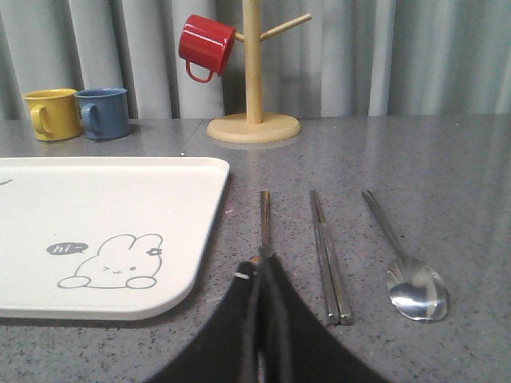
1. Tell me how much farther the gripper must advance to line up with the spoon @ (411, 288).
Close to 12.0 cm.
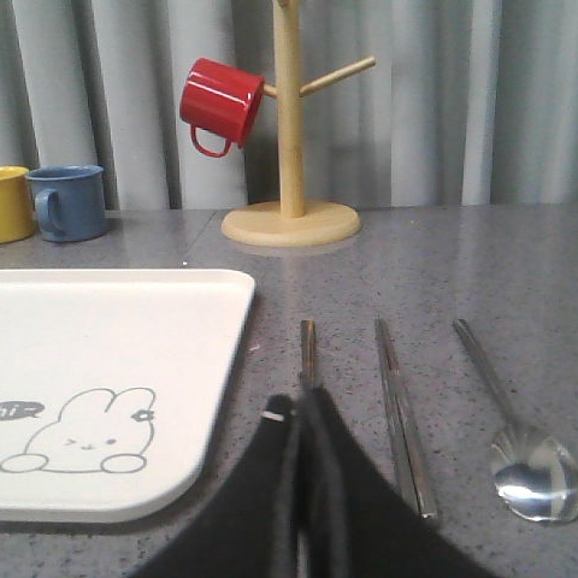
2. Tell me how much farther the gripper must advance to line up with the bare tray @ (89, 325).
Close to 27.7 cm.
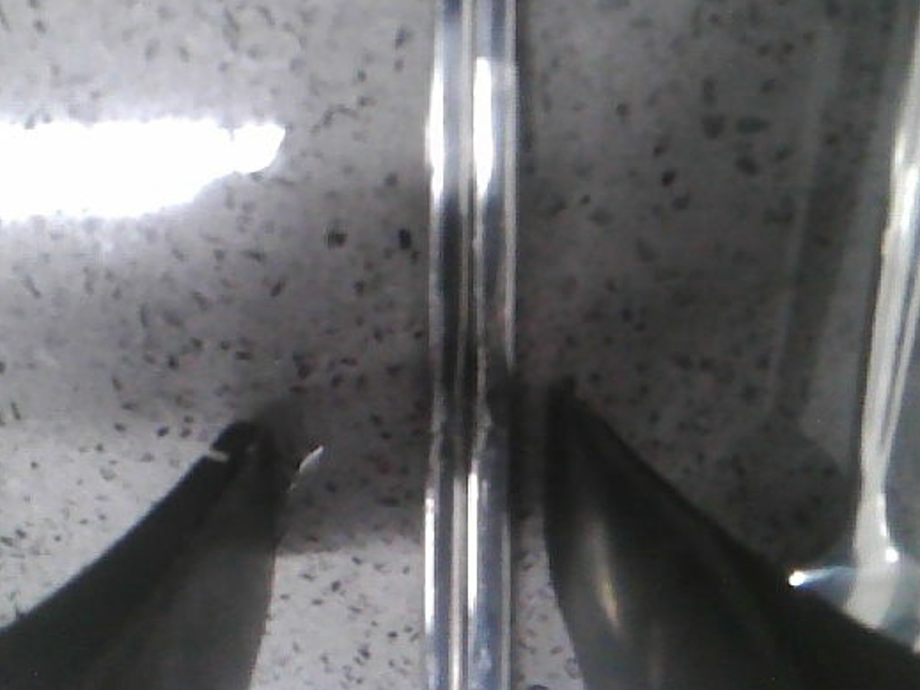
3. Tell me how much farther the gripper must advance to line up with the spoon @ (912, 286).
Close to 1.3 cm.
